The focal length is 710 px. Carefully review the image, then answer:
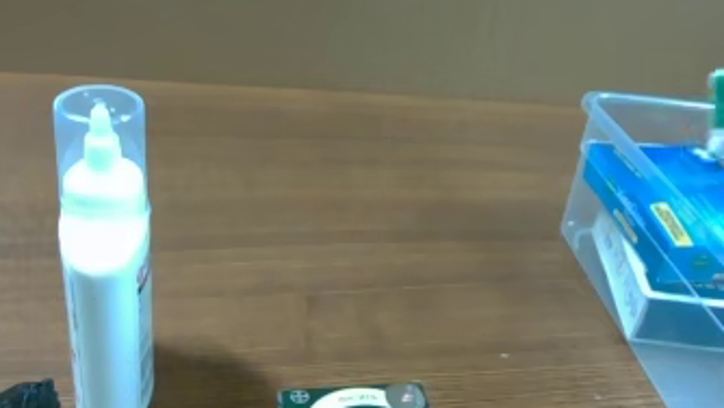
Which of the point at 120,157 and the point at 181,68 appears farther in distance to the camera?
the point at 181,68

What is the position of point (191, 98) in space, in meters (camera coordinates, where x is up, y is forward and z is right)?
(0.086, 0.576, -0.136)

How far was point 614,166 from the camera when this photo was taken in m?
0.415

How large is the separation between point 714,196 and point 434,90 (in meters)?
0.305

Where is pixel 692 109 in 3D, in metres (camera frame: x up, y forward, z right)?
(0.063, 0.453, 0.221)

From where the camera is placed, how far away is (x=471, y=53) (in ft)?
2.070

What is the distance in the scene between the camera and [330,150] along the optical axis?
1.755ft

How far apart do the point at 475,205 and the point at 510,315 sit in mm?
117

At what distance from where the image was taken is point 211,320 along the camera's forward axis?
367 mm

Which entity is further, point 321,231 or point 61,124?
point 321,231

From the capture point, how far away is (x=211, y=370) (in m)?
0.339

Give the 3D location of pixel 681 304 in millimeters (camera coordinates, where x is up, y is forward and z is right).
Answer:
(-50, 344, 160)

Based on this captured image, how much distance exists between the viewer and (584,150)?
0.443 metres

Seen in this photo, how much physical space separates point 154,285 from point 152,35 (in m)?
0.267

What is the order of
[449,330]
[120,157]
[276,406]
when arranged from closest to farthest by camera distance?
[120,157] → [276,406] → [449,330]

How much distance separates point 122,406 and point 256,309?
0.329 ft

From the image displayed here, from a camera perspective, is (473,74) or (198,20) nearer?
(198,20)

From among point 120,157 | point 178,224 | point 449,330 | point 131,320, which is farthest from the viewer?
point 178,224

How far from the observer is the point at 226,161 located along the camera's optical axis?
501 millimetres

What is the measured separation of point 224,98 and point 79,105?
33.7 cm

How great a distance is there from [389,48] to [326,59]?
0.056m

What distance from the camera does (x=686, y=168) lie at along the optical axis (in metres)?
0.417

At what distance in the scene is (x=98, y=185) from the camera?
240 mm
